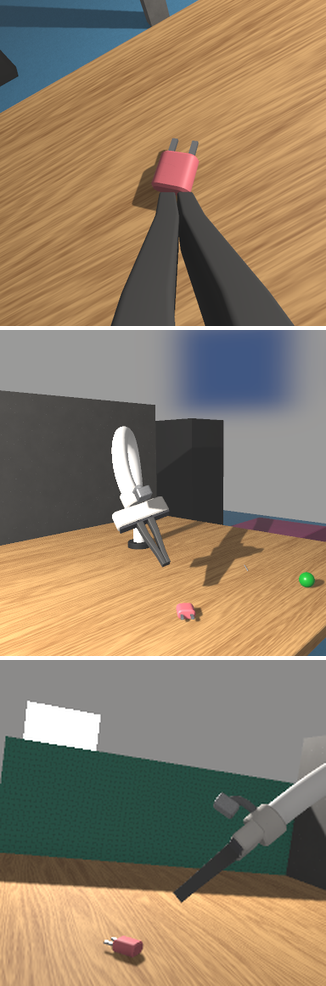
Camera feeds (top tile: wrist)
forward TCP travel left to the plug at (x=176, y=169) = 0.10 meters
